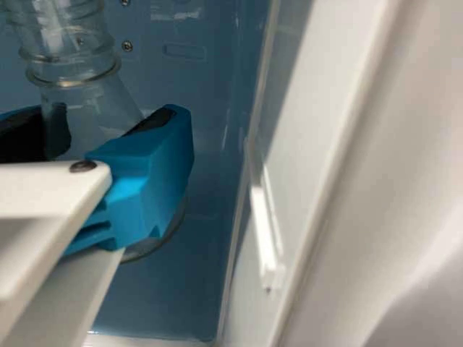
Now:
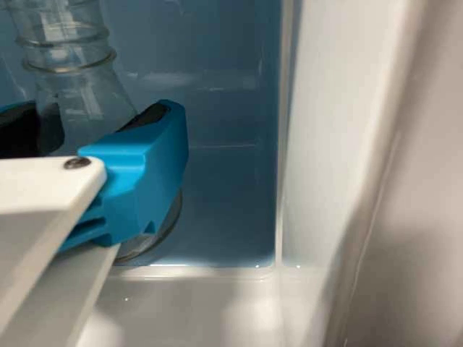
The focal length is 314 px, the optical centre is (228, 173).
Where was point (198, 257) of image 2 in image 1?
[144, 326]
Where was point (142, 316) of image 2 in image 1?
out of view
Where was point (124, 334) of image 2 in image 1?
out of view
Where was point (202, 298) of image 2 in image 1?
out of view
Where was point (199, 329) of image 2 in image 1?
out of view
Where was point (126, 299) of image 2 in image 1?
out of view
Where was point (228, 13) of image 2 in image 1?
[192, 117]
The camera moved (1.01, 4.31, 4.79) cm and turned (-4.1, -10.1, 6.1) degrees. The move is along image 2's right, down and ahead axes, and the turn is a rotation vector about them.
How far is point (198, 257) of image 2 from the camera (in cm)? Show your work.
In image 1: (144, 326)
Lens distortion: small
Without the rotation = (144, 326) rotated by (4.1, 10.1, -6.1) degrees = (217, 300)
Parallax in y = 300 − 257 = 43 px
Pixels from centre = 300 − 173 = 127 px
Depth = (focal length × move down − pixels from centre × move ahead) ÷ parallax = (314 × 4.31 − 127 × 4.79) ÷ 43 = (1353.34 − 608.33) ÷ 43 = 745.01 ÷ 43 = 17.3 cm
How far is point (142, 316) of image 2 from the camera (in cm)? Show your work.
In image 1: out of view, so can't triangulate
Estimated depth ≈ 15.9 cm
